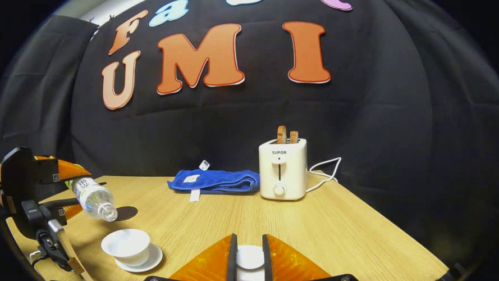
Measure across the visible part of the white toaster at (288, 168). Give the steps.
Real size ≈ 12.4 cm
Opposite edges: (259, 170), (306, 168)
Apparent size = sqrt((306 - 259)^2 + (170 - 168)^2) = 47 px
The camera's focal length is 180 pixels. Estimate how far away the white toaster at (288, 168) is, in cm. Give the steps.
Depth = focal length * real size / apparent size = 180 * 12.4 / 47 = 47.5 cm
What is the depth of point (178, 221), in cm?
37.7
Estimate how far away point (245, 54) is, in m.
0.564
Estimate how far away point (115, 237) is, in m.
0.201
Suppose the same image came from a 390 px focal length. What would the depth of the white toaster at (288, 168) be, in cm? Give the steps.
Depth = focal length * real size / apparent size = 390 * 12.4 / 47 = 102.9 cm
